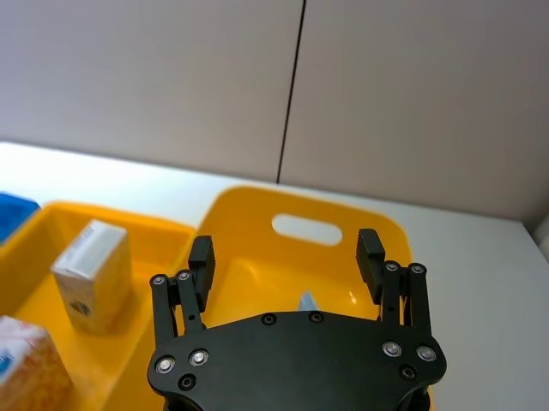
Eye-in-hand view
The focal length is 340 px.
[INFO] depth of the spot at (421, 291): 0.14 m
[INFO] the spot at (72, 62) camera depth: 0.47 m
[INFO] camera proximity the spot at (86, 288) vs the spot at (356, 50): The spot at (86, 288)
[INFO] the spot at (362, 306) to the spot at (397, 172) dist: 0.22 m
[INFO] estimated depth of the spot at (210, 213): 0.33 m
[INFO] dist the spot at (421, 291) to the spot at (356, 50): 0.35 m
[INFO] far object the spot at (362, 306) vs the spot at (397, 172): The spot at (397, 172)
